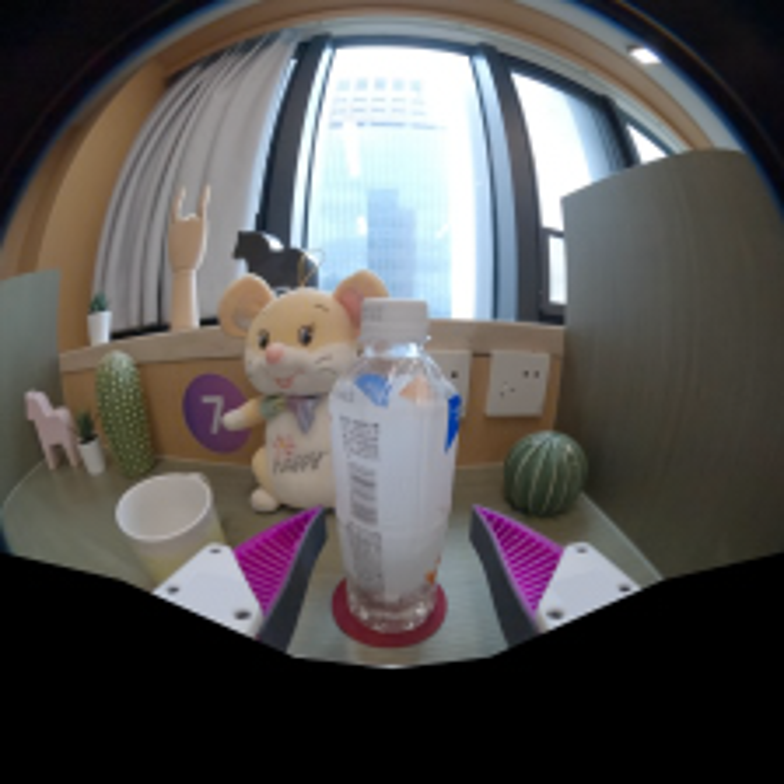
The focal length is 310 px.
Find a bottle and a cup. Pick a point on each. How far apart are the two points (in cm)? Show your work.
Bottle: at (397, 418), depth ≈ 12.3 cm
Cup: at (166, 519), depth ≈ 19.9 cm
Offset in the image plane ≈ 23.3 cm
Depth offset = 19.9 - 12.3 = 7.6 cm
Distance = √(offset in the image plane² + depth offset²) = √(23.3² + 7.6²) = 24.5 cm
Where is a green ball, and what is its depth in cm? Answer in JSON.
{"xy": [544, 470], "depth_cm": 27.9}
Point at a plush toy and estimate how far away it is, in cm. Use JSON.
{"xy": [299, 341], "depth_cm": 27.2}
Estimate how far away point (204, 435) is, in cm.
38.8
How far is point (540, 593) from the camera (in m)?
0.071
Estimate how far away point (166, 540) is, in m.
0.136
